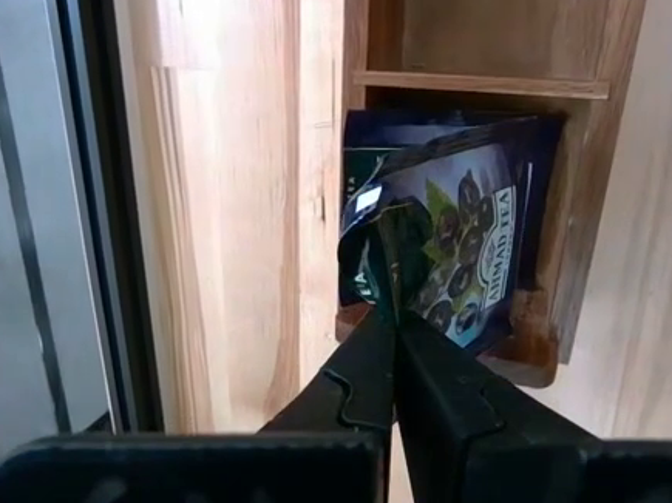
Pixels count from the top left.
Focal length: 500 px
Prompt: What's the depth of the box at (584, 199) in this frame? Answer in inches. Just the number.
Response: 5.4

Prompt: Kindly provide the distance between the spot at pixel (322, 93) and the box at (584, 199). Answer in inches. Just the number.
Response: 4.5

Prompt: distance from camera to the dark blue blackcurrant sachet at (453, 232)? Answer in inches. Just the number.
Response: 4.5

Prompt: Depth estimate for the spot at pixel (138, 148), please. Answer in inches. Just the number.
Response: 10.0

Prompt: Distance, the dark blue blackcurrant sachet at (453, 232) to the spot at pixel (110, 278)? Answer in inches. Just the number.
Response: 8.3

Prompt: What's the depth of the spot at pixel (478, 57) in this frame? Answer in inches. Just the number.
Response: 6.7

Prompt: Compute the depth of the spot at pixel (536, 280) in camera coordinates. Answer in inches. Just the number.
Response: 5.9

